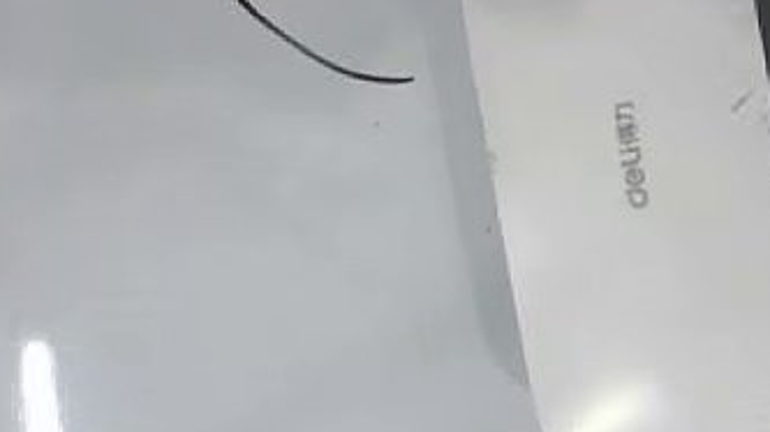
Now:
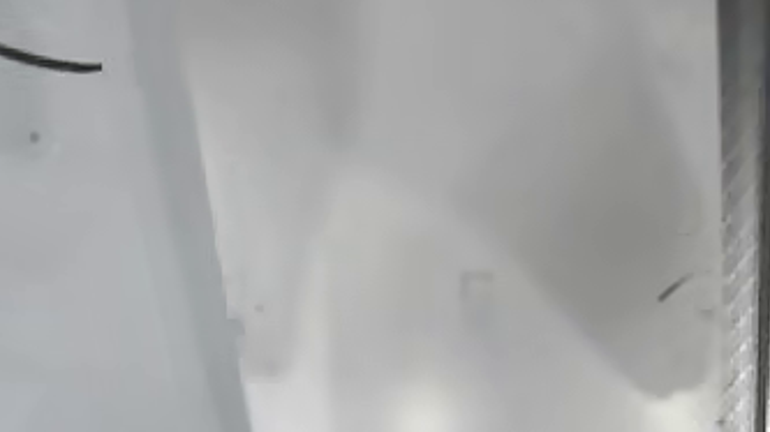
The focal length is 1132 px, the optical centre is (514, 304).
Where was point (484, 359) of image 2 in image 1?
[633, 159]
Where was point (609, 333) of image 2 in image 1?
[706, 134]
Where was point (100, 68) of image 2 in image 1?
[413, 79]
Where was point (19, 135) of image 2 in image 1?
[364, 126]
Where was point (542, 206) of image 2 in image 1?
[658, 62]
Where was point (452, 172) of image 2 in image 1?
[606, 50]
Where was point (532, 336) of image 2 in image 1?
[660, 141]
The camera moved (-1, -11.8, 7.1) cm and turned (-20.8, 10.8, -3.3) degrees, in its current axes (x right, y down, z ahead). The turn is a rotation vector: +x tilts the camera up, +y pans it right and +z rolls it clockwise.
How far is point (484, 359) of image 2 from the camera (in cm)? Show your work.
In image 1: (633, 159)
Lens distortion: small
Without the rotation = (633, 159) rotated by (20.8, -10.8, 3.3) degrees = (440, -298)
Shift in y = -298 - 359 = -657 px
Pixels from centre = -298 - 304 = -602 px
Depth = (focal length · move down - pixels from centre · move ahead) / shift = (1132 · (-11.8) - (-602) · 7.1) / (-657) = (-13357.6 - (-4274.2)) / (-657) = -9083.4 / (-657) = 13.8 cm
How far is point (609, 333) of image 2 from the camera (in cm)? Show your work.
In image 1: (706, 134)
Lens distortion: small
Without the rotation = (706, 134) rotated by (20.8, -10.8, 3.3) degrees = (523, -319)
Shift in y = -319 - 333 = -652 px
Pixels from centre = -319 - 304 = -623 px
Depth = (focal length · move down - pixels from centre · move ahead) / shift = (1132 · (-11.8) - (-623) · 7.1) / (-652) = (-13357.6 - (-4423.3)) / (-652) = -8934.3 / (-652) = 13.7 cm
